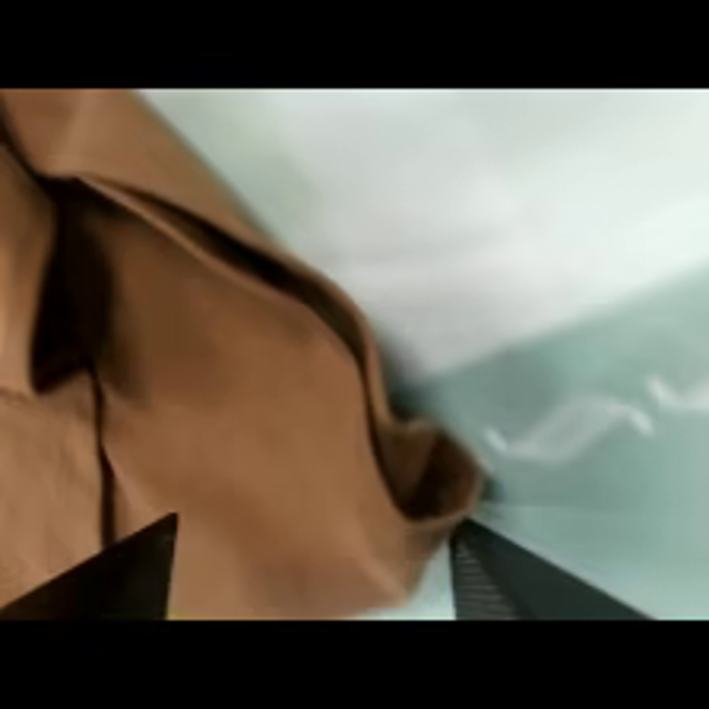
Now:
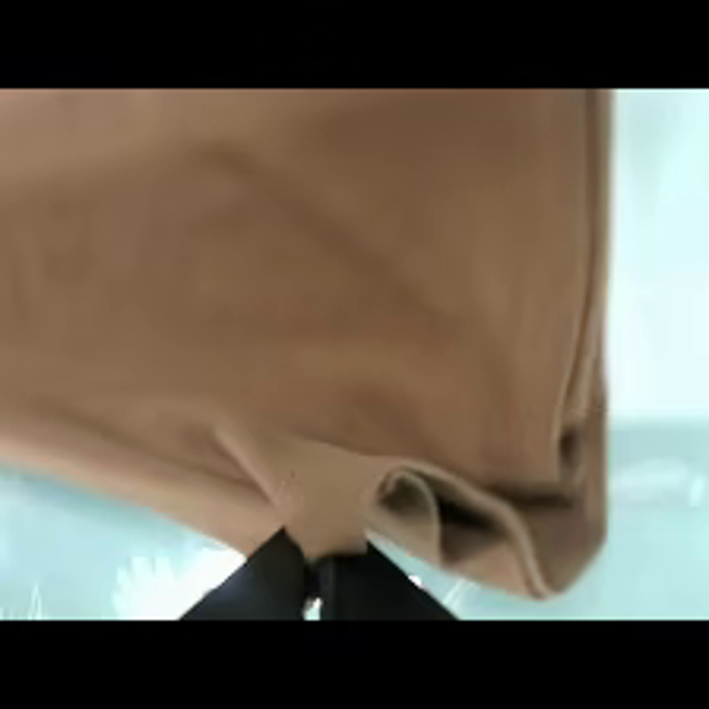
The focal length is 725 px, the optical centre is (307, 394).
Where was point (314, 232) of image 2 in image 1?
out of view
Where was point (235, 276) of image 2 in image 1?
out of view
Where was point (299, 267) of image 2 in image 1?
out of view
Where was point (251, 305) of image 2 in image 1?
out of view
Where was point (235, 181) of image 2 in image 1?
out of view
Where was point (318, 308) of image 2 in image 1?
out of view
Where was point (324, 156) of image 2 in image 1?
out of view
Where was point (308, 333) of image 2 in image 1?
out of view
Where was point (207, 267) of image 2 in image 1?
out of view
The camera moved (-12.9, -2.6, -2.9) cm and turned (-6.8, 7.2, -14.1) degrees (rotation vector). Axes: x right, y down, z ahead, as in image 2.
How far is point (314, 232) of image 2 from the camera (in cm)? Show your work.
In image 1: out of view, so can't triangulate
Depth ≈ 23.2 cm
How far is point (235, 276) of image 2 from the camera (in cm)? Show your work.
In image 1: out of view, so can't triangulate
Depth ≈ 24.1 cm
